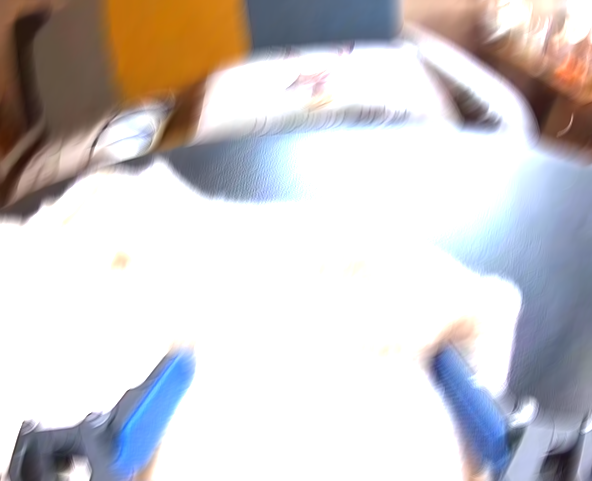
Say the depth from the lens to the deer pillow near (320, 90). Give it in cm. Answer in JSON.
{"value_cm": 48.6}
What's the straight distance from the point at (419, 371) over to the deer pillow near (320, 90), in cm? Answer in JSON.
{"value_cm": 50.7}
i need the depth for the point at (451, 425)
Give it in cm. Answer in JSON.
{"value_cm": 8.0}
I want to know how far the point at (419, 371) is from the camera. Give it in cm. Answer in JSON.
{"value_cm": 9.9}
